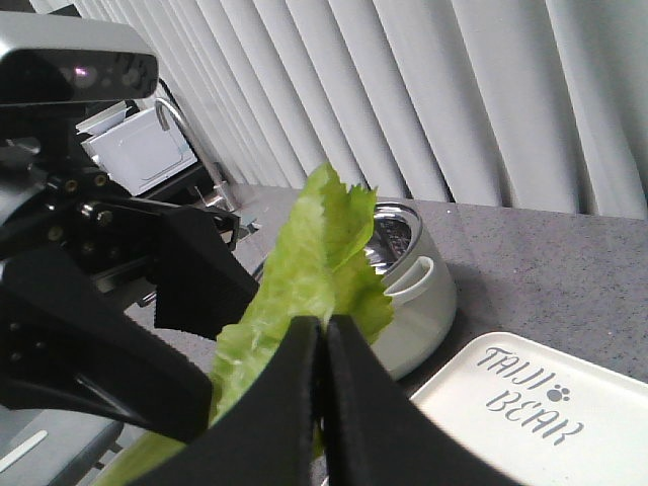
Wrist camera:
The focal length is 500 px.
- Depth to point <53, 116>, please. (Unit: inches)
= 8
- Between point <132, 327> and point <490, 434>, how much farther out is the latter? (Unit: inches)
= 12
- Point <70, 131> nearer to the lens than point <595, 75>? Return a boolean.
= True
